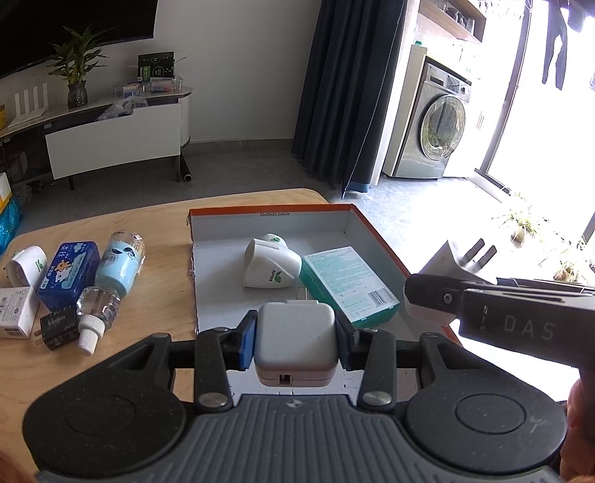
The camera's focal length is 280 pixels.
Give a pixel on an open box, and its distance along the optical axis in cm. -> (x=375, y=237), 34.5 cm
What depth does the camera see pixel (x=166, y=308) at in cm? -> 26.0 cm
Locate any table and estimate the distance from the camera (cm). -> (x=156, y=223), 36.4 cm
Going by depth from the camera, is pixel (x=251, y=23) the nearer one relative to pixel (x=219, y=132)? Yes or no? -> yes
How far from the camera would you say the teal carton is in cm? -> 28.1 cm
